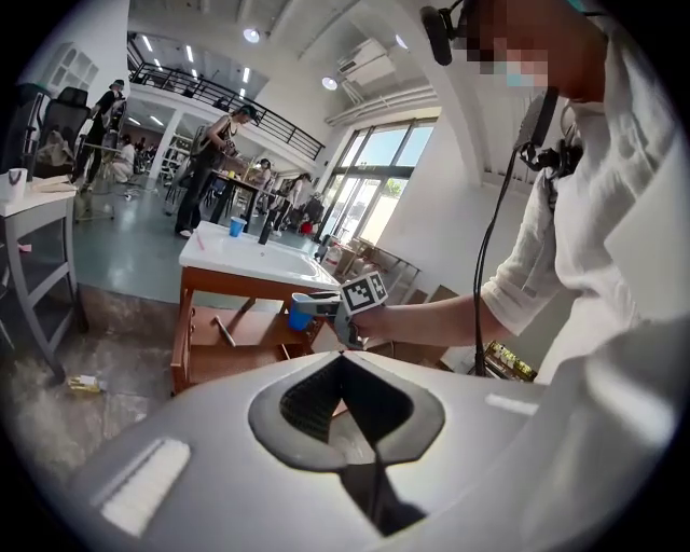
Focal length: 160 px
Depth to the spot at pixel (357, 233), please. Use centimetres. approx. 382.4 centimetres
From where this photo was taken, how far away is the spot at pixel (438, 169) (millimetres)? approx. 2342 millimetres
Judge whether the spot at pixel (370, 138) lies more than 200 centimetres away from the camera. yes
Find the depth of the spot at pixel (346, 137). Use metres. approx. 4.643 metres
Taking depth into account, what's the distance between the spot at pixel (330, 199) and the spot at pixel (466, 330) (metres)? approx. 5.273 metres
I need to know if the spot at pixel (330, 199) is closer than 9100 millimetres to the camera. yes
